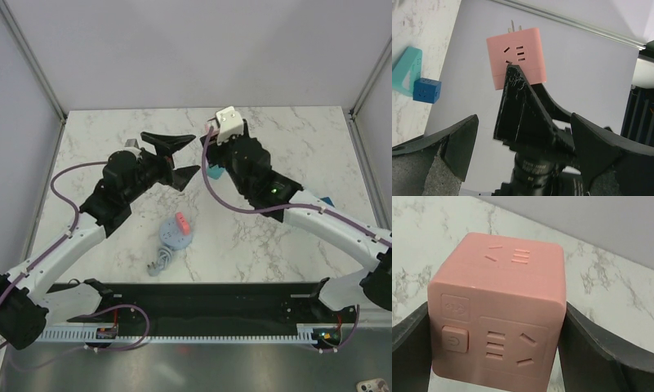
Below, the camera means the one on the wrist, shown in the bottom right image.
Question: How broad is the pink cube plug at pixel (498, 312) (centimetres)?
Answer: 5.8 cm

